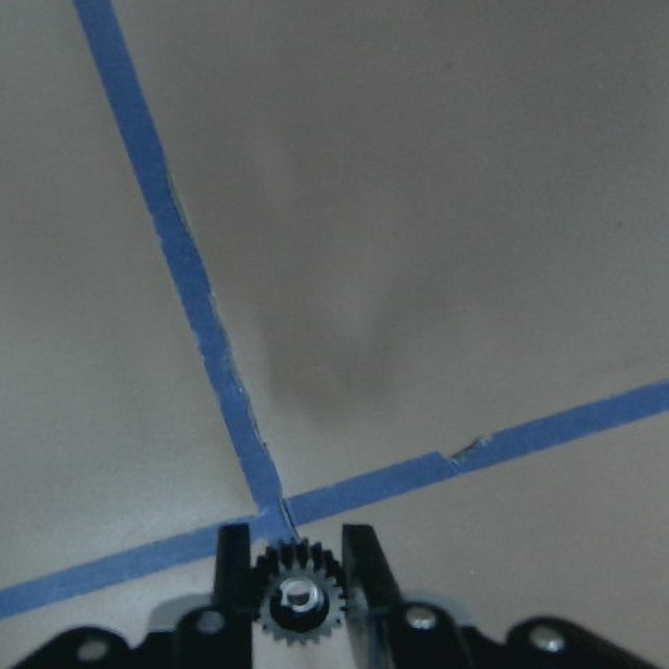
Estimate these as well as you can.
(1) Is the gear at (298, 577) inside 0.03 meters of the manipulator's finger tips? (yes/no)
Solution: yes
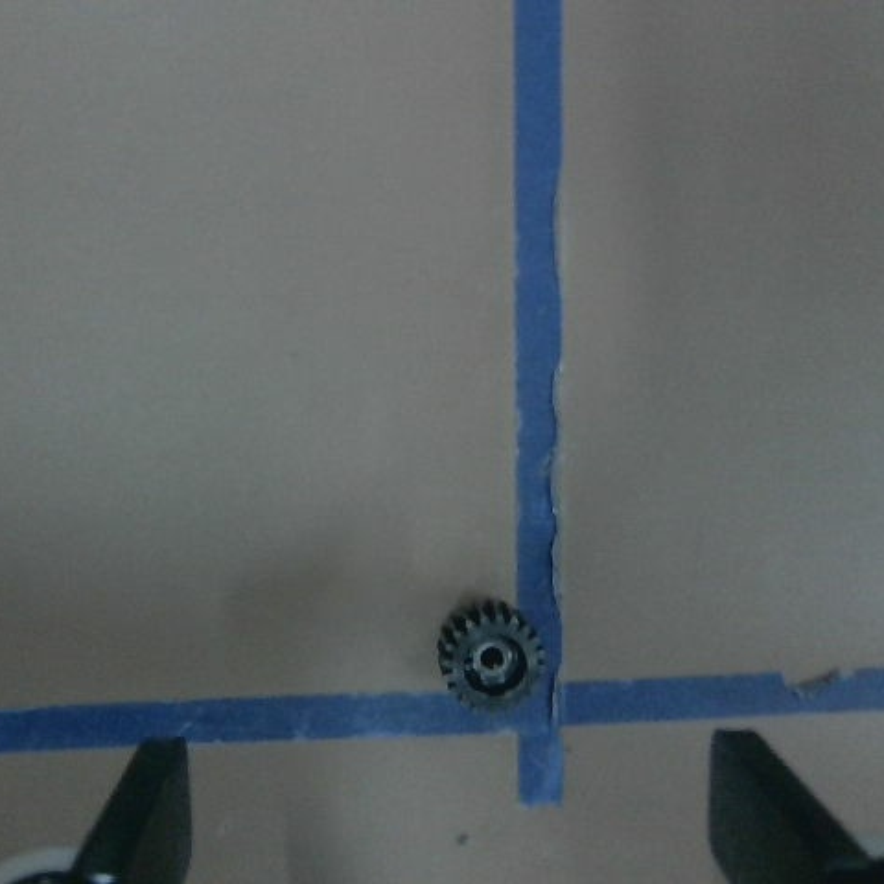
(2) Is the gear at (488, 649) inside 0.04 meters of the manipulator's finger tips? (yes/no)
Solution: yes
